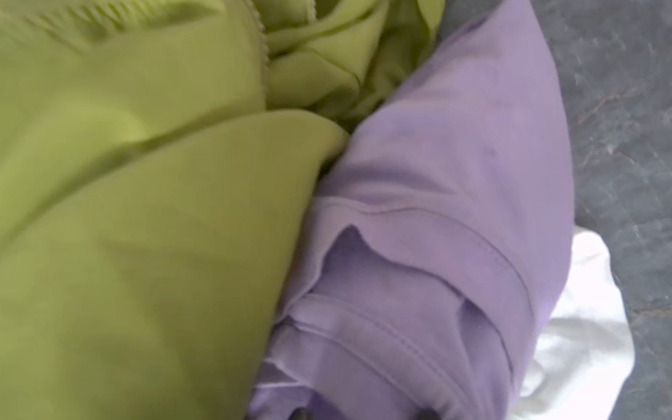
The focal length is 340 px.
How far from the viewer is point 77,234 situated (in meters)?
0.081

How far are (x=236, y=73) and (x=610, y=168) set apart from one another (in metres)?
0.190

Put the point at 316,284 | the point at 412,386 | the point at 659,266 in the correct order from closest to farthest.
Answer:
1. the point at 412,386
2. the point at 316,284
3. the point at 659,266

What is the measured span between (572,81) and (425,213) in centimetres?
14.8

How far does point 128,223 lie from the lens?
3.27 inches

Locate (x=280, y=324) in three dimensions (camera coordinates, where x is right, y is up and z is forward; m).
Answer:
(-0.017, -0.034, 0.106)

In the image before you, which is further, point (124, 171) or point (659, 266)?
point (659, 266)

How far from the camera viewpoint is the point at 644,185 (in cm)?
16.5

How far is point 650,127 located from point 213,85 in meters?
0.213

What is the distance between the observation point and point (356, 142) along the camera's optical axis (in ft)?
0.425

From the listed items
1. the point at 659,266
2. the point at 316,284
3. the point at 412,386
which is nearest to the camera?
the point at 412,386

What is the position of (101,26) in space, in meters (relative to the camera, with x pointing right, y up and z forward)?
(-0.065, 0.048, 0.105)

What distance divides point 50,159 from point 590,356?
0.218 m

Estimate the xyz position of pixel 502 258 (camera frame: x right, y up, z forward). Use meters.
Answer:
(0.052, -0.014, 0.099)

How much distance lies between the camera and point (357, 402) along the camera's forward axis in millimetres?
85

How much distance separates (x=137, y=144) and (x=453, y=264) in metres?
0.090

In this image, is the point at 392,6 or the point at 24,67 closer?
the point at 24,67

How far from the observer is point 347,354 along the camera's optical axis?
9.1cm

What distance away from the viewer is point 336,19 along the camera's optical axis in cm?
15.2

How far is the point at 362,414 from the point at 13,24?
133mm

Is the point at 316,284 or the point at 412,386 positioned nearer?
the point at 412,386

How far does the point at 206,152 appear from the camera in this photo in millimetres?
95

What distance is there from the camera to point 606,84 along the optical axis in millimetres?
176
